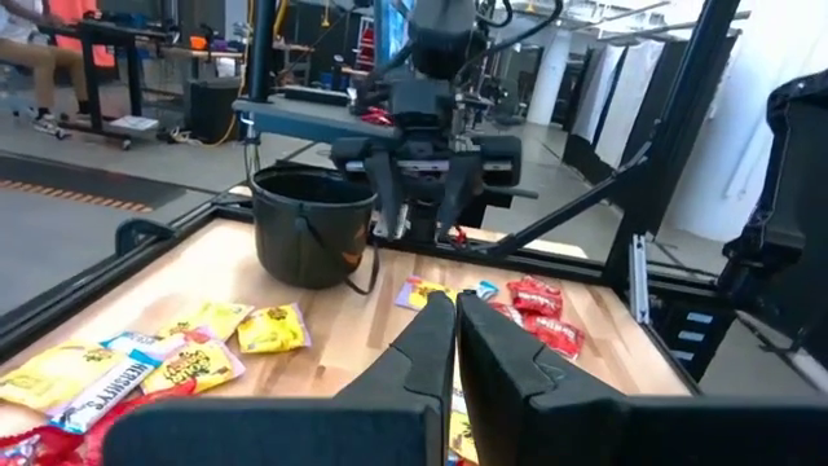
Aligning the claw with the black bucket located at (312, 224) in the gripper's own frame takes 142 mm left and 107 mm down.
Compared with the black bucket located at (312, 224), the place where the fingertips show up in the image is lower.
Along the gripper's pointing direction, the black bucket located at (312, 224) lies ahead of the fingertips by 396 mm.
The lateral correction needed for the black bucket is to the left.
